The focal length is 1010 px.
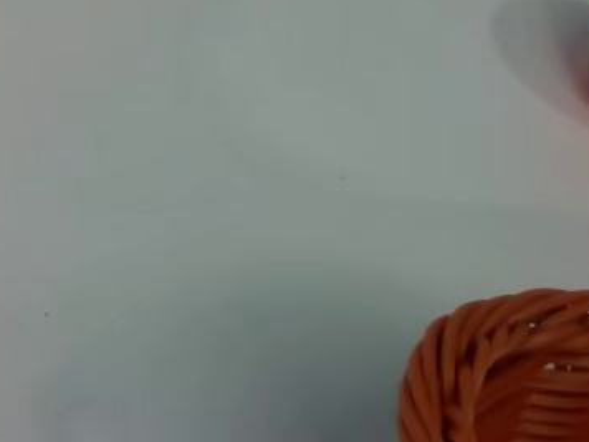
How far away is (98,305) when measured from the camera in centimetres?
31.8

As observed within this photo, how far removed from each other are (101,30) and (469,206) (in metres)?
0.158

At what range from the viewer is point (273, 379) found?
0.311 m

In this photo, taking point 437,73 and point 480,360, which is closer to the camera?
point 480,360

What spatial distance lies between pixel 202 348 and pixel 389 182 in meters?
0.102

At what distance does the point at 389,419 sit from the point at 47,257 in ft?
0.399

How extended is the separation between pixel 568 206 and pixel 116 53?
0.593ft

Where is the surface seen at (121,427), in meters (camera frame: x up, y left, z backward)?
(-0.061, 0.051, -0.292)

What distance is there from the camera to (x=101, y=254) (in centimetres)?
33.1

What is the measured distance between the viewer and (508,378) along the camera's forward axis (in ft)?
0.786

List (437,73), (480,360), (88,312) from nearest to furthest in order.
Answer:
(480,360) → (88,312) → (437,73)

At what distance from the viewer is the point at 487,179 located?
382mm

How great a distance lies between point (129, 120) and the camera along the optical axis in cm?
37.1

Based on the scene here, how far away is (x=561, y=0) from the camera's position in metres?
0.459

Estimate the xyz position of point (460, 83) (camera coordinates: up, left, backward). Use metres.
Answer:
(0.055, -0.067, -0.413)

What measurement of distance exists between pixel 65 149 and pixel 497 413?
18.4 centimetres

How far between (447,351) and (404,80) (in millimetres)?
208

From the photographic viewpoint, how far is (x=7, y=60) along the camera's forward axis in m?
0.379

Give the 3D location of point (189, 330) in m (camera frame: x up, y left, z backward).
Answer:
(-0.035, 0.033, -0.318)

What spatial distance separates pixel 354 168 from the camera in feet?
1.227

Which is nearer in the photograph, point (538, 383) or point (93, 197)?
point (538, 383)

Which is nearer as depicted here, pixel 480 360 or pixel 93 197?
pixel 480 360

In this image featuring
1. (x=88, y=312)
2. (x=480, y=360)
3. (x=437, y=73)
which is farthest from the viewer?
(x=437, y=73)
